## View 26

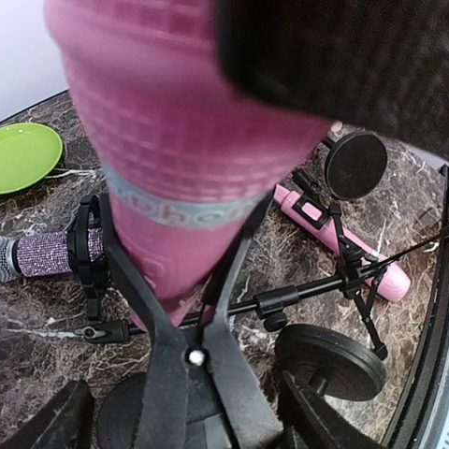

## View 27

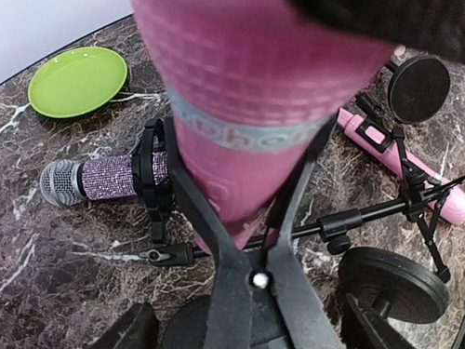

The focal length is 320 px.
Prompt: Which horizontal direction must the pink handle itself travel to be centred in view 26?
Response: left

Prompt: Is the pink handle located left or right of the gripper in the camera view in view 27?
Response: right

